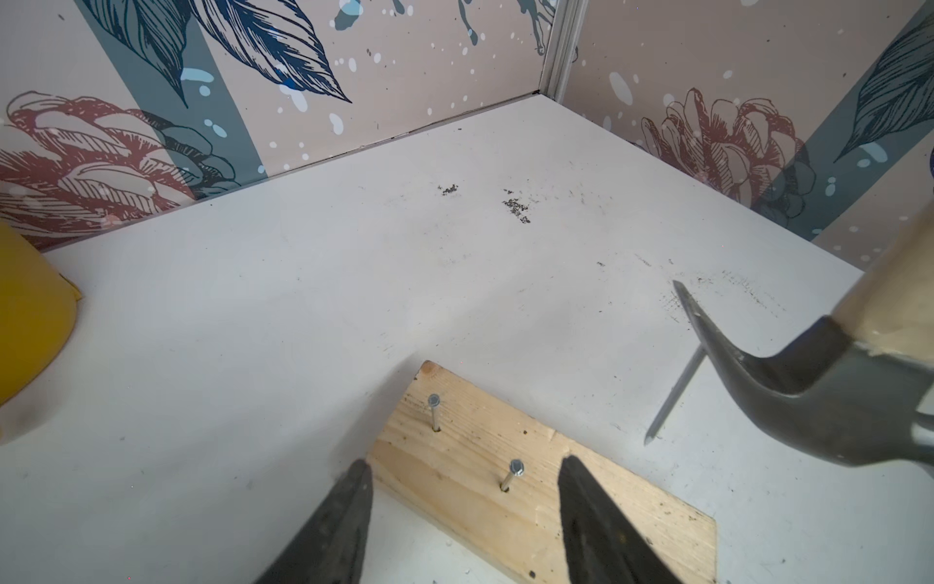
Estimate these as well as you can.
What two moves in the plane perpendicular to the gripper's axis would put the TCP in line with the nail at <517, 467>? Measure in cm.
Shift 2.6cm right and 6.0cm down.
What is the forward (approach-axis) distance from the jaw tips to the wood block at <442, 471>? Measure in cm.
6.8cm along the approach axis.
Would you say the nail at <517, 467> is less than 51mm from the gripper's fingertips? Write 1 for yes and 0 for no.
0
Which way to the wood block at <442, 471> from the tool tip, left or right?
Left, that's it.
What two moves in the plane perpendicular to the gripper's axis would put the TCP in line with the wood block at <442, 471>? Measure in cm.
Shift 1.3cm left and 9.6cm down.
